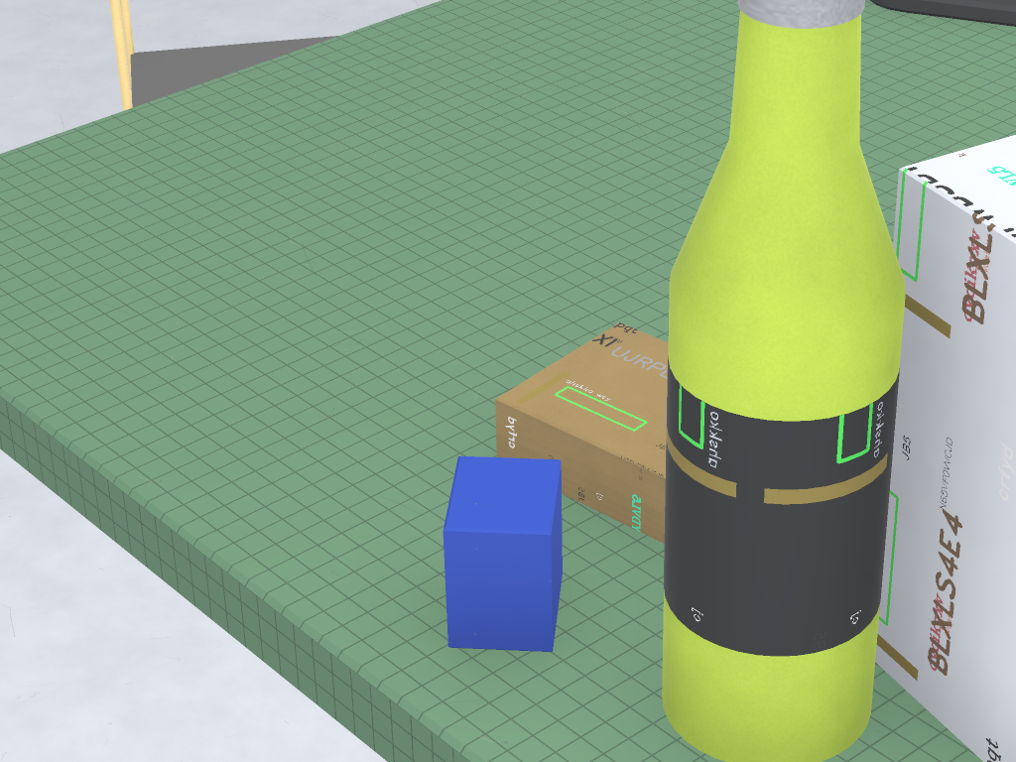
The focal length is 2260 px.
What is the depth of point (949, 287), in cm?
57.8
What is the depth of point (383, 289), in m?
0.858
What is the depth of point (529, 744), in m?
0.637
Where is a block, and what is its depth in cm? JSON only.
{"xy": [503, 554], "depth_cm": 65.3}
